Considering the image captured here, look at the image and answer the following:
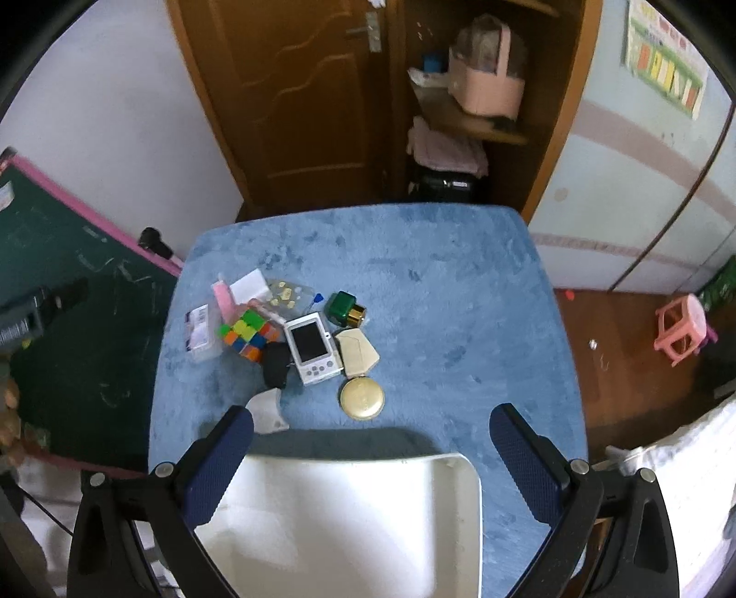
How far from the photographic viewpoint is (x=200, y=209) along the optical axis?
1002 millimetres

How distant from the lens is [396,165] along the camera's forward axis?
1.213 m

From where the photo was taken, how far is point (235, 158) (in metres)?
1.135

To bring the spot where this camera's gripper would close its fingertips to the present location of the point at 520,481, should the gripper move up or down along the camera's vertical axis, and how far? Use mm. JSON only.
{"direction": "down", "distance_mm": 18}

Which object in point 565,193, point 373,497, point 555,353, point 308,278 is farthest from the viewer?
point 565,193

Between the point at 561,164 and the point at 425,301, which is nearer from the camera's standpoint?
the point at 425,301

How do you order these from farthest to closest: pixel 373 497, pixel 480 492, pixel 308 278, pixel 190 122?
1. pixel 190 122
2. pixel 308 278
3. pixel 373 497
4. pixel 480 492

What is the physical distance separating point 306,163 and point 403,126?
20.26 inches

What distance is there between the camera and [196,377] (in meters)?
0.364

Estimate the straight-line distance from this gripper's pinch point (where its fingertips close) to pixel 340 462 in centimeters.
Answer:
22.3

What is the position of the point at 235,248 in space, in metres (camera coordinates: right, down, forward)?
(-0.249, -0.139, 0.461)

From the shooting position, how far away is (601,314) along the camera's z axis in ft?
3.509

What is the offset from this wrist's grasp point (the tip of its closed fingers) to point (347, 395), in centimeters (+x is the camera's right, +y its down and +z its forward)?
(-3.1, 4.7, 20.1)

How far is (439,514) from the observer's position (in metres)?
0.275

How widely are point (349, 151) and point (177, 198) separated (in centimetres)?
80.0

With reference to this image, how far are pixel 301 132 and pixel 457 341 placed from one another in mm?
1212

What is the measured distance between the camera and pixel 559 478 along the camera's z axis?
6.0cm

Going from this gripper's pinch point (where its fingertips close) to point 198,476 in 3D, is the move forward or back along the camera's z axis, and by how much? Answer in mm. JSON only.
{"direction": "back", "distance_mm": 65}

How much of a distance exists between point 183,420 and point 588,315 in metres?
1.512

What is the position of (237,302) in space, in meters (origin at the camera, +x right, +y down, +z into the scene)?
(-0.196, -0.033, 0.381)

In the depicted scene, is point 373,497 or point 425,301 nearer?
point 373,497

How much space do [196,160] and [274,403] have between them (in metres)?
1.160

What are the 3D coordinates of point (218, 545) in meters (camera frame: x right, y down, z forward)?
(-0.193, 0.277, 0.236)

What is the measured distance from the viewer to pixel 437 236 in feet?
1.449

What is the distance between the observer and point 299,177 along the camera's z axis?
1.297 metres

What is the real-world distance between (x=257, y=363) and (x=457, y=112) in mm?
795

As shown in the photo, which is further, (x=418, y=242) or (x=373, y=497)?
(x=418, y=242)
